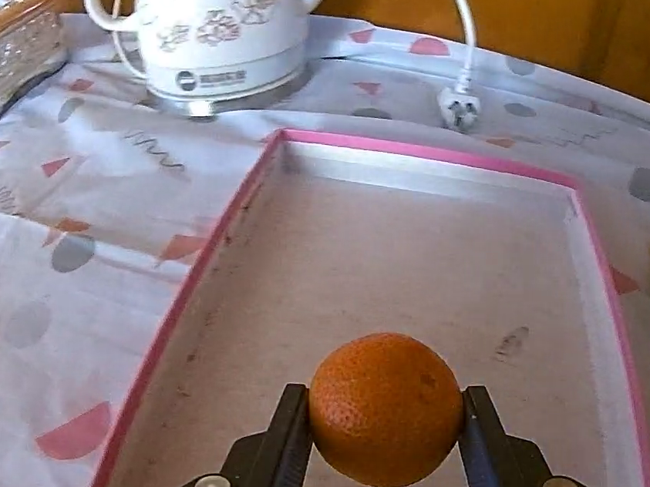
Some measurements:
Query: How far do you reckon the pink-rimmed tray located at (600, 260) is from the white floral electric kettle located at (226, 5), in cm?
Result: 30.0cm
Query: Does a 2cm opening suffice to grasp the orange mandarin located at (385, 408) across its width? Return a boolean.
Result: False
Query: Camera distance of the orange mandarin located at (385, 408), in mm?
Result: 101mm
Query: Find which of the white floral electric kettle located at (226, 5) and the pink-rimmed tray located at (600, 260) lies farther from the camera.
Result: The white floral electric kettle
